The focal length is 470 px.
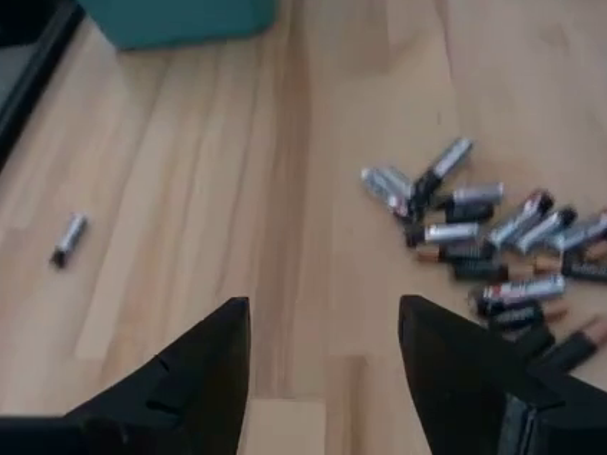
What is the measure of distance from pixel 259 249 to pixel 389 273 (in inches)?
3.41

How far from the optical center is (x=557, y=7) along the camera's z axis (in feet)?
1.344

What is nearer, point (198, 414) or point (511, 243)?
point (198, 414)

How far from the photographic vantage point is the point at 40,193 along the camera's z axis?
37.2 centimetres

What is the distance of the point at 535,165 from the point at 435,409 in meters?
0.276

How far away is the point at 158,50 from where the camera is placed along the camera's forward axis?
1.518 feet

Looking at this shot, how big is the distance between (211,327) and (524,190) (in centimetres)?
27.7

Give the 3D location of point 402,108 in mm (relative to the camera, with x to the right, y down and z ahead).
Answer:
(76, -92, 366)

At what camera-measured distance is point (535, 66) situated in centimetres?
37.2

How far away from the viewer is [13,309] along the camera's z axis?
30.9 centimetres

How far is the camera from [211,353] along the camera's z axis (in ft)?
0.243

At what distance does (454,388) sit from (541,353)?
0.629 ft

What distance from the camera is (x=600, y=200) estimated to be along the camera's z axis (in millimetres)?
297

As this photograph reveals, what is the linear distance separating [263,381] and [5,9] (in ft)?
8.166

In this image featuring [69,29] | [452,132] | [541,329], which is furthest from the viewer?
[69,29]

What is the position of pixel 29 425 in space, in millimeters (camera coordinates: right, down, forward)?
(-21, 15, 34)

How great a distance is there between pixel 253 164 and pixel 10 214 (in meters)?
0.203

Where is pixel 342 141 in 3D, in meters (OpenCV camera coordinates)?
(0.029, -0.065, 0.356)

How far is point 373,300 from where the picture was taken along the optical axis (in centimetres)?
27.8

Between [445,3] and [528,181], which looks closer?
[528,181]

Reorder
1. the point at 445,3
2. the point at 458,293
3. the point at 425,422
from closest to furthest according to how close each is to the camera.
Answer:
the point at 425,422, the point at 458,293, the point at 445,3

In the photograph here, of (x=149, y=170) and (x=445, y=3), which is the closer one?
(x=149, y=170)

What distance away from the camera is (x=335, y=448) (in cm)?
23.5
